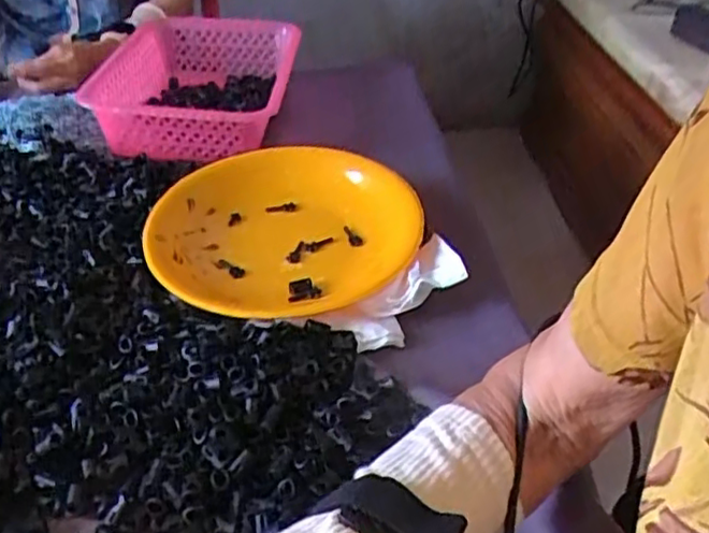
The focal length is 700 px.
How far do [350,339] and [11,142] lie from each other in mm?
433

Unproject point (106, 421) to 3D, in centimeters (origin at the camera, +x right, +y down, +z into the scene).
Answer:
(-16.4, 10.3, 46.4)

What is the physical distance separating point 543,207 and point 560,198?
0.191 ft

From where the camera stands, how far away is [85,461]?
17.61 inches

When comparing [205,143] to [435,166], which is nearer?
[205,143]

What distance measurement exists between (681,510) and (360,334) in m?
0.31

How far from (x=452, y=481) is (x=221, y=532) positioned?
162 mm

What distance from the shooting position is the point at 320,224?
0.68 metres

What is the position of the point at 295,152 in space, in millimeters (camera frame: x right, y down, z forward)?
(-60, -118, 723)

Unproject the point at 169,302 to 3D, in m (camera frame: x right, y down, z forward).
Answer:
(-0.157, 0.030, 0.592)

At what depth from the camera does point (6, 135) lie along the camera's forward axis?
0.73 meters

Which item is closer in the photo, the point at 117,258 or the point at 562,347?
the point at 562,347

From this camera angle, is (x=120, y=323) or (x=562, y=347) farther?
(x=120, y=323)

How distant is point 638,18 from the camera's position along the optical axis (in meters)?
1.37

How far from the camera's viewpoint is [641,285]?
294 millimetres

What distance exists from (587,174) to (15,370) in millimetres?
1653

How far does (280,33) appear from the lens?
0.97 metres

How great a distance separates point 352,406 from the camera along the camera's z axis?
1.594 feet

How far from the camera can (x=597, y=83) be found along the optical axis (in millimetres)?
1849

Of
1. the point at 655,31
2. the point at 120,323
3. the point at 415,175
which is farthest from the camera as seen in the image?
the point at 415,175

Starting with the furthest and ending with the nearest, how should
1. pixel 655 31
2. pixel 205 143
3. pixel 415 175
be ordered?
pixel 415 175 > pixel 655 31 > pixel 205 143

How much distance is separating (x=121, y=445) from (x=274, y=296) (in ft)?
0.62

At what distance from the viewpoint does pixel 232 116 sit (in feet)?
2.42
